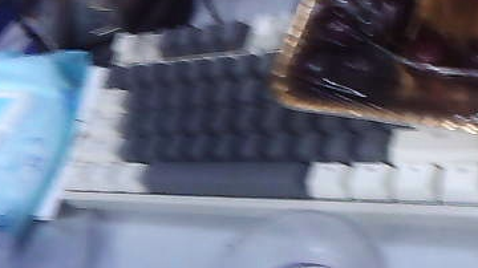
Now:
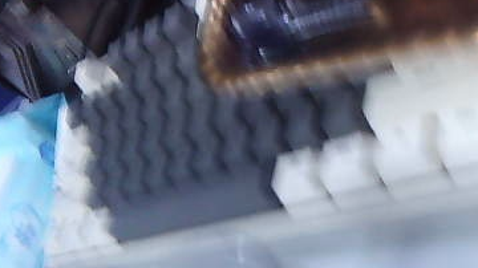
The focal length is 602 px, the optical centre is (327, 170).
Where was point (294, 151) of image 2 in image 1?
[328, 162]
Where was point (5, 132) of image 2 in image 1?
[30, 71]
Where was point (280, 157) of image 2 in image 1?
[315, 163]
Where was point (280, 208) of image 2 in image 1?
[309, 199]
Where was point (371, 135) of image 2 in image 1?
[391, 167]
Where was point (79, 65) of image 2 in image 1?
[119, 36]
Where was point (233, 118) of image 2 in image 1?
[277, 125]
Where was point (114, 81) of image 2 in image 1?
[159, 62]
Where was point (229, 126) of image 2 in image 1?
[273, 130]
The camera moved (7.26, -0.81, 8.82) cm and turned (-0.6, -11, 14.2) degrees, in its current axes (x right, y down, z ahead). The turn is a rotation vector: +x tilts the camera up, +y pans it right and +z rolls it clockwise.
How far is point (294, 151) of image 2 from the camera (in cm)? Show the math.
In image 1: (328, 162)
Lens distortion: small
Corrected for the turn = (328, 162) rotated by (0.6, 11, -14.2) degrees = (441, 141)
Shift in x = 441 − 294 = 147 px
Pixels from centre = 441 − 327 = 114 px
Depth = (focal length × move right − pixels from centre × move ahead) ÷ shift = (602 × 7.26 − 114 × 8.82) ÷ 147 = (4370.52 − 1005.48) ÷ 147 = 3365.04 ÷ 147 = 22.9 cm
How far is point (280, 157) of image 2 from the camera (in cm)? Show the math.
In image 1: (315, 163)
Lens distortion: small
Corrected for the turn = (315, 163) rotated by (0.6, 11, -14.2) degrees = (428, 145)
Shift in x = 428 − 280 = 148 px
Pixels from centre = 428 − 327 = 101 px
Depth = (focal length × move right − pixels from centre × move ahead) ÷ shift = (602 × 7.26 − 101 × 8.82) ÷ 148 = (4370.52 − 890.82) ÷ 148 = 3479.7 ÷ 148 = 23.5 cm
